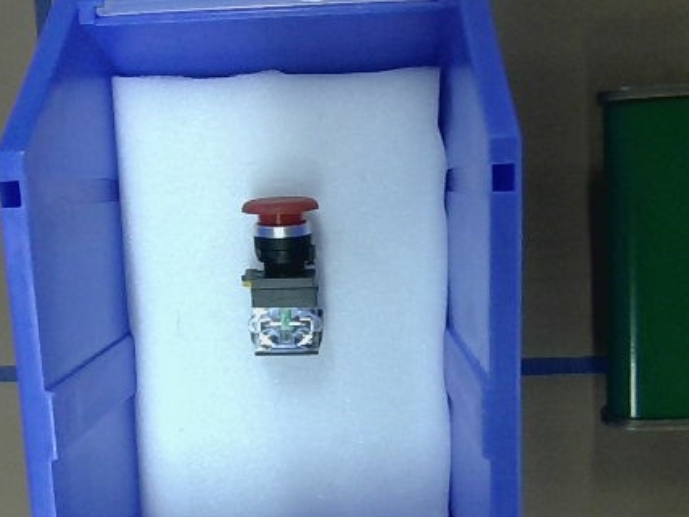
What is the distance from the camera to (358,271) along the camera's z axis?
15.57 inches

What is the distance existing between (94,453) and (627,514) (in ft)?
1.005

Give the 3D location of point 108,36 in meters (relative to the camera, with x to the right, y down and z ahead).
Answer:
(-0.114, -0.107, 0.358)

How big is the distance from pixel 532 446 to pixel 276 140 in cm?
22.9

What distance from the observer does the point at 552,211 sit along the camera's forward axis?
1.386 feet

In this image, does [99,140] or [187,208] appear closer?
[99,140]

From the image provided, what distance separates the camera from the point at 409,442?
404mm

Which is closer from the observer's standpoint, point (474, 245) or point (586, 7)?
point (474, 245)

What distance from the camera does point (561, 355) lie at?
0.432 metres

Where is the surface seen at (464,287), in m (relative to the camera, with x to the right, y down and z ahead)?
(0.055, 0.013, 0.346)

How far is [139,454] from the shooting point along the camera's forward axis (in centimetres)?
40.7

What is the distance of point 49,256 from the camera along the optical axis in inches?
12.11

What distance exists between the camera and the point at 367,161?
39.0 centimetres

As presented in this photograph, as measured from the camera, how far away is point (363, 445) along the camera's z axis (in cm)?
40.4

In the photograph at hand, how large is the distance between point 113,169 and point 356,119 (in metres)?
0.130

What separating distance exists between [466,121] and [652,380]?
0.154 m

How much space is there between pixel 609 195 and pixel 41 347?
0.264 metres

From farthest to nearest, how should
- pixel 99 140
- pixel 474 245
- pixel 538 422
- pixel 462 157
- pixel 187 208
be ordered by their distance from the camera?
pixel 538 422 → pixel 187 208 → pixel 99 140 → pixel 462 157 → pixel 474 245

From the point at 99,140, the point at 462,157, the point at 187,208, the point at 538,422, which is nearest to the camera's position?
the point at 462,157

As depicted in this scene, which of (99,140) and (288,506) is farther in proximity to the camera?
(288,506)

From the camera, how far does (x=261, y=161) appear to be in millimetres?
391

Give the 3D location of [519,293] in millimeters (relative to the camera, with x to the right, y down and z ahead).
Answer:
(66, 14, 289)

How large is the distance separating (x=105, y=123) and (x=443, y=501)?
0.883ft
